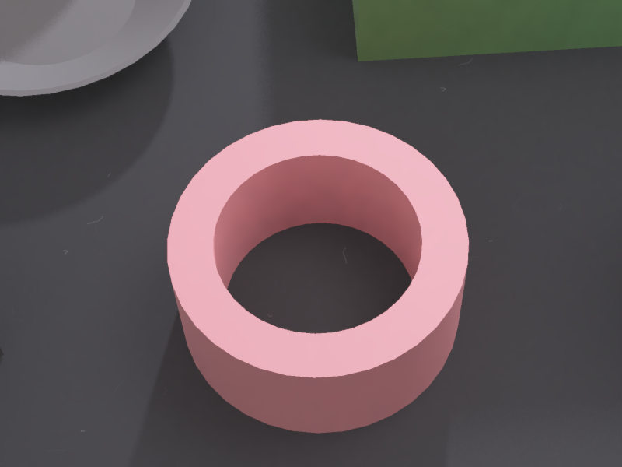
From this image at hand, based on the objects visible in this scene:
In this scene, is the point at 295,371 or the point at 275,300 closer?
the point at 295,371

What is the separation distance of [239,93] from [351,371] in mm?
172

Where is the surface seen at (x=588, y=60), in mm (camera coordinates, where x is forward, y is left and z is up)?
(552, -124, 77)

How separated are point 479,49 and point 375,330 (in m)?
0.177

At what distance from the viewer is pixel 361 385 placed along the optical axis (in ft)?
1.415

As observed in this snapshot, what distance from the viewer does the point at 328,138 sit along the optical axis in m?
0.474

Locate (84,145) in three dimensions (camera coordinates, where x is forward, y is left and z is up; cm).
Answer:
(53.5, 9.8, 3.8)

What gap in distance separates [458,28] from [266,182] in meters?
0.125

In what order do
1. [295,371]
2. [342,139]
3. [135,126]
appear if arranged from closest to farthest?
1. [295,371]
2. [342,139]
3. [135,126]

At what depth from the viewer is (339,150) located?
1.544 ft

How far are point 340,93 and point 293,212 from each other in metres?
0.072

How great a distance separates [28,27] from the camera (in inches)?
22.28

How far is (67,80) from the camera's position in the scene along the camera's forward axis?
52.9 centimetres

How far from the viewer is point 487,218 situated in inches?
20.06

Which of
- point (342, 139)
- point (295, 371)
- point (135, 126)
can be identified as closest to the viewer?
point (295, 371)

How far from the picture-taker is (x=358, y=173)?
474 mm

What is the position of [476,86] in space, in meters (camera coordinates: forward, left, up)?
(0.546, -0.073, 0.065)

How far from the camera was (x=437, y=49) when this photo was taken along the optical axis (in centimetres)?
55.1

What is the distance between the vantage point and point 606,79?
546mm

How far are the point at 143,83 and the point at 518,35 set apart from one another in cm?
16.7

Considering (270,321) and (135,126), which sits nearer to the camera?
(270,321)

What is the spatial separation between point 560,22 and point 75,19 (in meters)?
0.219
